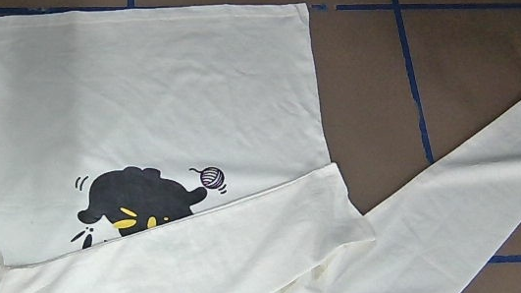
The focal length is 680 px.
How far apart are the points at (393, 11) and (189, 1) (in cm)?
30.7
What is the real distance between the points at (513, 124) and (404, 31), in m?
0.205
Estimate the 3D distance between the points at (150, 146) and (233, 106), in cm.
13.0
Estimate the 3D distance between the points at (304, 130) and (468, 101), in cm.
24.6
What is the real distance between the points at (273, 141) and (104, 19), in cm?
30.5
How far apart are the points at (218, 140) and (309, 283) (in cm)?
22.7
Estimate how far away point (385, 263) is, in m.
0.846
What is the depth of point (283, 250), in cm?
84.1
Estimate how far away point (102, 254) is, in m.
0.829
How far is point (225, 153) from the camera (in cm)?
90.7
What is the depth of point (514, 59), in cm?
99.6
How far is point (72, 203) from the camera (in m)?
0.858
